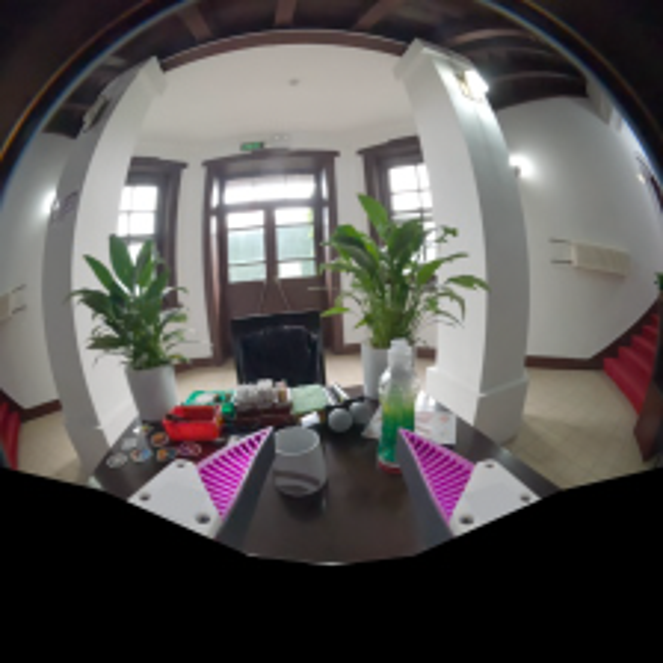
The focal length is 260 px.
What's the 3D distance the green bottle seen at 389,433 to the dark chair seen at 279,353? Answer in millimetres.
Roughly 739 mm
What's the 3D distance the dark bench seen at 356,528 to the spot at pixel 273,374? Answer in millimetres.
Roughly 843 mm
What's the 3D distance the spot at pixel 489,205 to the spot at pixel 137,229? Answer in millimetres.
Roughly 3800 mm
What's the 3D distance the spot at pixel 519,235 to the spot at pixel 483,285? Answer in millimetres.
Roughly 856 mm
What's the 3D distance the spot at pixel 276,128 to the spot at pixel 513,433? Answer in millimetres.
Roughly 4308 mm
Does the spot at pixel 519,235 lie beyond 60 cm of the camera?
Yes
